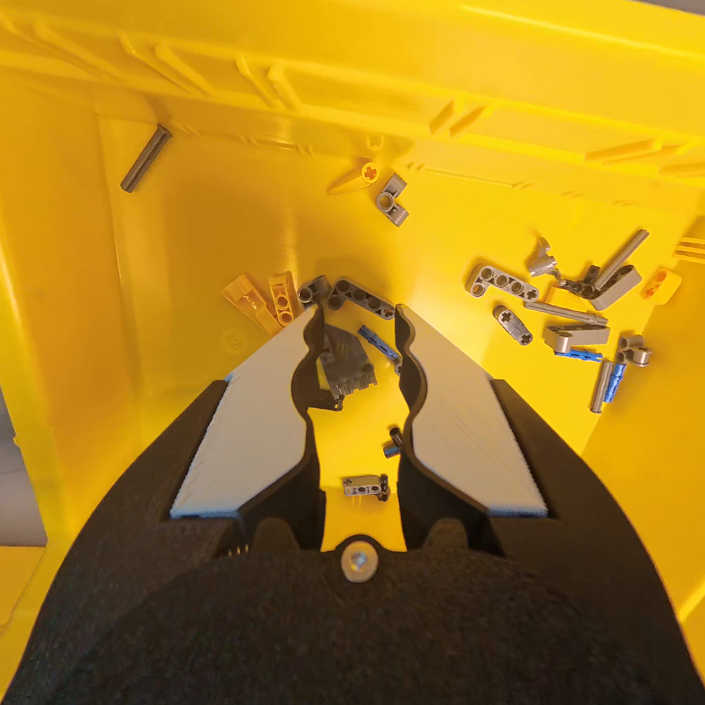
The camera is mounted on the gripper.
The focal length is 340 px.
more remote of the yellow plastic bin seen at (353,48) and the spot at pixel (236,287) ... spot at pixel (236,287)
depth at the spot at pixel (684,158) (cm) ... 8.2
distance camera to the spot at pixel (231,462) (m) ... 0.073
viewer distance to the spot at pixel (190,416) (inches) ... 3.3
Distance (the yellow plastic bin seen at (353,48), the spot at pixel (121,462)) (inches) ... 8.3
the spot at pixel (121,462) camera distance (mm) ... 188
